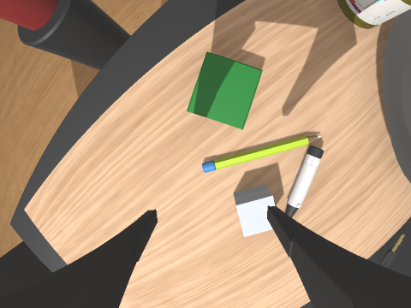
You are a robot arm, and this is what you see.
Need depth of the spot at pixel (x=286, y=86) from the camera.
I'd estimate 192 mm.
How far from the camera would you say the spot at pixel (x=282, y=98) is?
194 mm.
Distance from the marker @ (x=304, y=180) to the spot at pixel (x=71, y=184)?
244 mm or so.
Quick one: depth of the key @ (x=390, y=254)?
It's about 215 mm away.
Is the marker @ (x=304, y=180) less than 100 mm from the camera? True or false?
false
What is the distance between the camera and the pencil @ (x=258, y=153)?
Somewhere near 194 mm.
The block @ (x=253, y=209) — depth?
The depth is 179 mm.
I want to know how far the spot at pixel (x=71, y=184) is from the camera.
218 mm.
